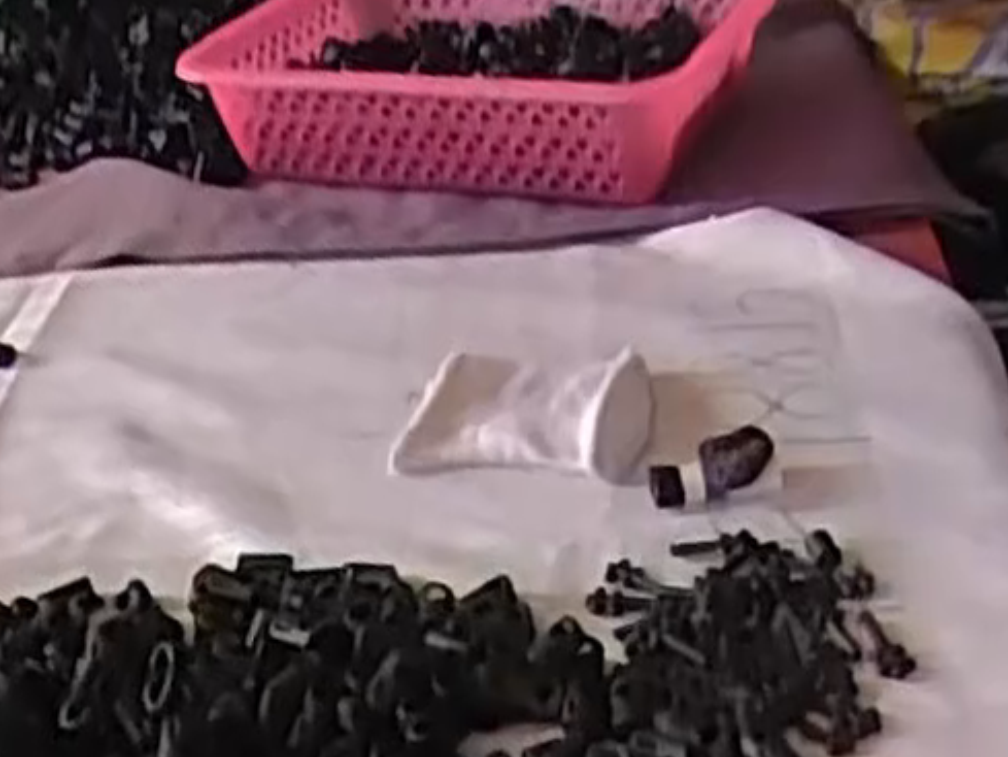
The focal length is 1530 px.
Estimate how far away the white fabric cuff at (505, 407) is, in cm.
58.6
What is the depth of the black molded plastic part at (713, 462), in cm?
53.7
